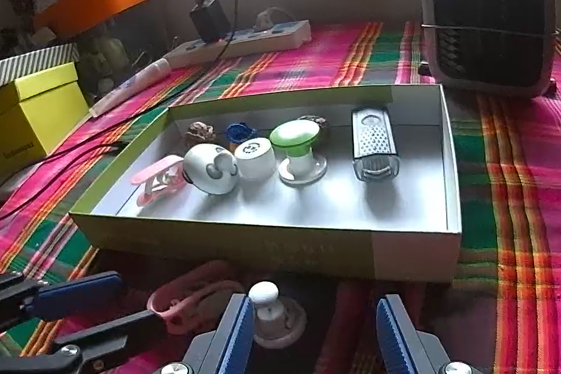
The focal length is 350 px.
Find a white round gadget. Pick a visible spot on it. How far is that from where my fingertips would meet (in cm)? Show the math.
Where the fingertips would meet: at (314, 312), depth ≈ 12.9 cm
White round gadget: at (255, 157), depth ≈ 23.2 cm
Forward = object depth − fingertip depth = 23.2 − 12.9 = 10.3 cm
Right of the fingertips ≈ -3.8 cm
Down from the fingertips ≈ -7.5 cm
Total distance = √(forward² + right² + down²) = √(10.3² + (-3.8)² + (-7.5)²) = 13.3 cm
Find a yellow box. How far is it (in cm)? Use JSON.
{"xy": [26, 118], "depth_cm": 36.7}
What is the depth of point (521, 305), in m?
0.139
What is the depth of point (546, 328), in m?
0.127
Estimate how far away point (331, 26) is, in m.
0.532
